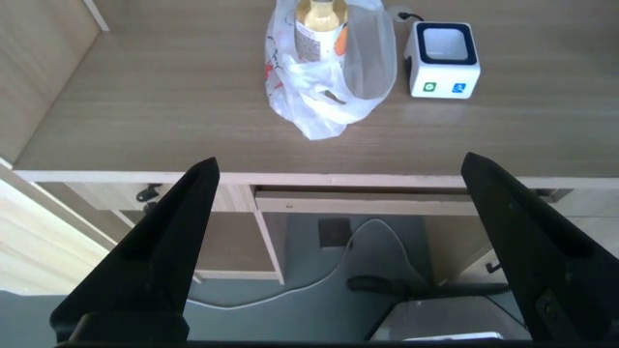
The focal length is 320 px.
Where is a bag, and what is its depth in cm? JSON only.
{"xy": [300, 81], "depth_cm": 36.7}
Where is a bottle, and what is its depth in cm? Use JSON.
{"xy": [321, 25], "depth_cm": 40.5}
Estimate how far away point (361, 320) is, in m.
0.998
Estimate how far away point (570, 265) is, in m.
0.075
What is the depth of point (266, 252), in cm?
99.9
